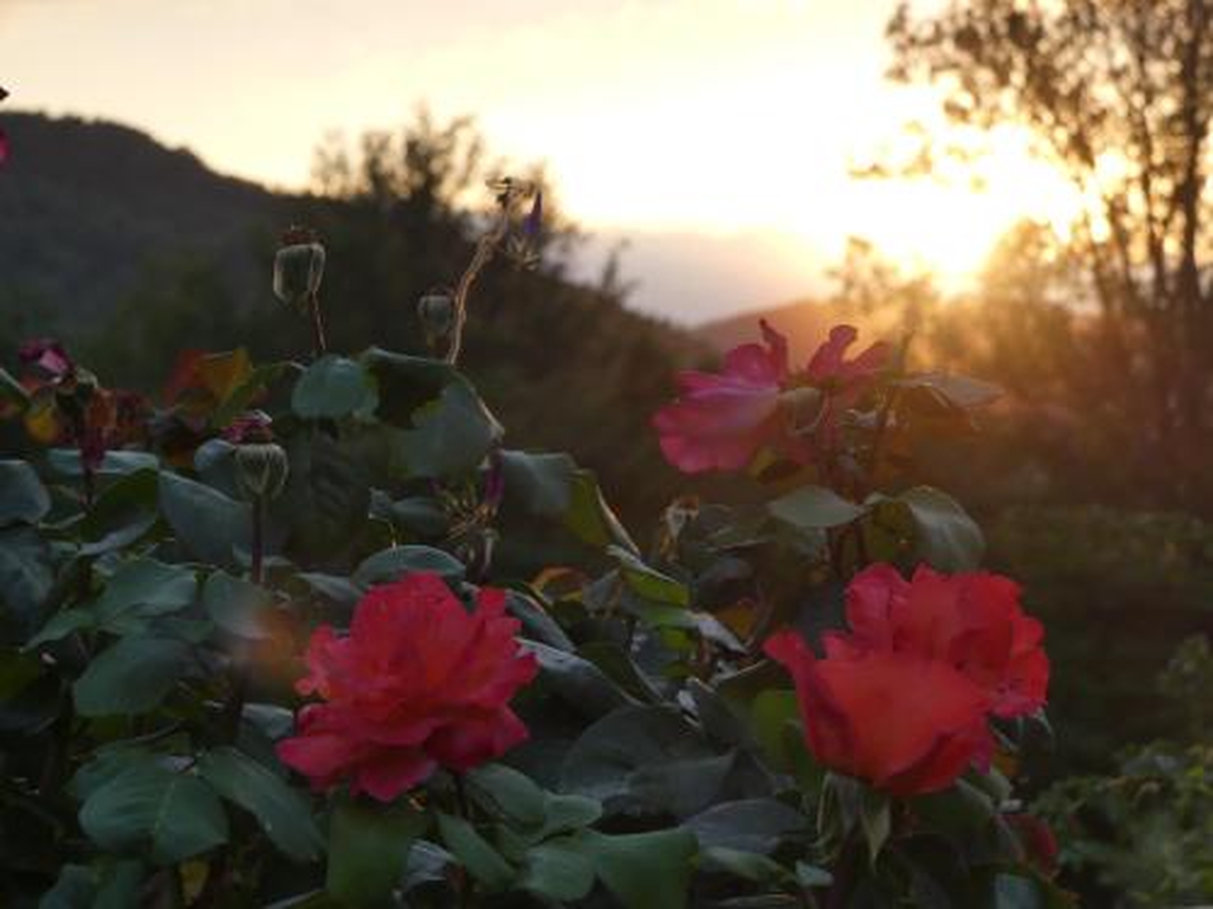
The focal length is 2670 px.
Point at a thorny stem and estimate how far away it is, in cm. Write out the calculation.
Position in the image: (238, 667)
Edges: (231, 740), (263, 498)
Apparent size = √((263 - 231)² + (740 - 498)²) = 244 px
Real size ≈ 8.7 cm
Distance = focal length × real size / apparent size = 2670 × 8.7 / 244 = 95.2 cm
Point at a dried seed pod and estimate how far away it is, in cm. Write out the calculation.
Position in the image: (299, 267)
Edges: (294, 306), (302, 229)
Apparent size = √((302 - 294)² + (306 - 229)²) = 77 px
Real size ≈ 3.1 cm
Distance = focal length × real size / apparent size = 2670 × 3.1 / 77 = 107.5 cm
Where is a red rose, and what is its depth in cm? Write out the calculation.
Position in the image: (915, 677)
Edges: (806, 725), (1039, 624)
Apparent size = √((1039 - 806)² + (725 - 624)²) = 254 px
Real size ≈ 8.0 cm
Distance = focal length × real size / apparent size = 2670 × 8.0 / 254 = 84.1 cm
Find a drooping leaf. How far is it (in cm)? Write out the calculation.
Position in the image: (263, 801)
Edges: (207, 752), (319, 852)
Apparent size = √((319 - 207)² + (852 - 752)²) = 150 px
Real size ≈ 5.0 cm
Distance = focal length × real size / apparent size = 2670 × 5.0 / 150 = 89.0 cm
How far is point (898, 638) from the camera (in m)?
0.869
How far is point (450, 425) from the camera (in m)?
0.993
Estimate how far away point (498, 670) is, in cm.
86.3
